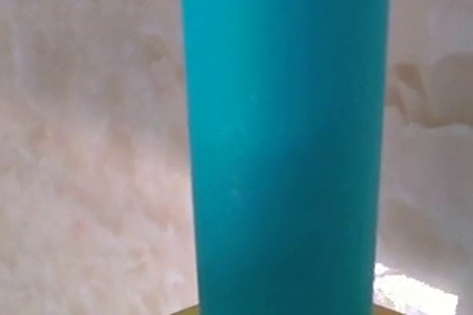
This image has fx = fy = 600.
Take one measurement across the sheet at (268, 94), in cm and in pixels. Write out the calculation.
Actual size ~ 1.6 cm
Endpoints: (187, 94), (383, 94)
Size in pixels = 383 - 187 = 196 px
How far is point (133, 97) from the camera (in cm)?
30.2
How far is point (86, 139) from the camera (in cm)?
32.9
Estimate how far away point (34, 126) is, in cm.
36.1
